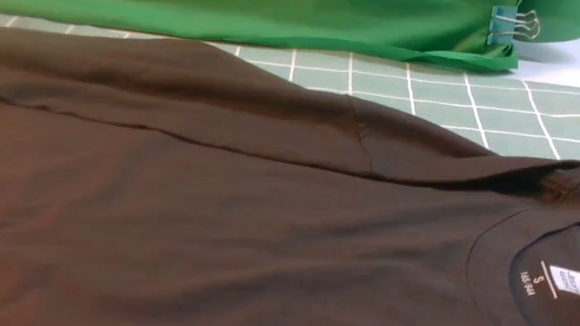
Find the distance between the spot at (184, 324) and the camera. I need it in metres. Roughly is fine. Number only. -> 0.34
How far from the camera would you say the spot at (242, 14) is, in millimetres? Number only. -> 668
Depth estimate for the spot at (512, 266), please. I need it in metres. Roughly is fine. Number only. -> 0.41
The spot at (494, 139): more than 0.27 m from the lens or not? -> Yes.
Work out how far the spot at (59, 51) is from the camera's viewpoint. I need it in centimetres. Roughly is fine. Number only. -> 56
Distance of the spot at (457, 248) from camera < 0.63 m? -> Yes.
